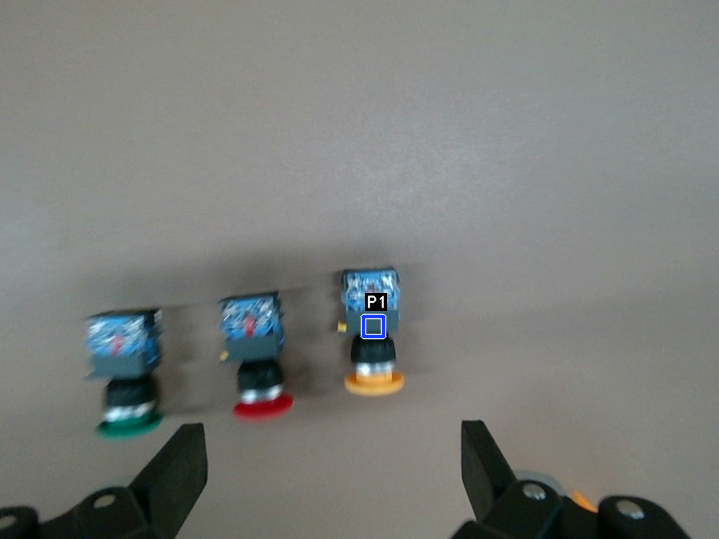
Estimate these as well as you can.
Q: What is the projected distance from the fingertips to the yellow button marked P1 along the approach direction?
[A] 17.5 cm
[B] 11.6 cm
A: [B]
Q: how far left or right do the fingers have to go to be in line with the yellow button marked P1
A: right 1.9 cm
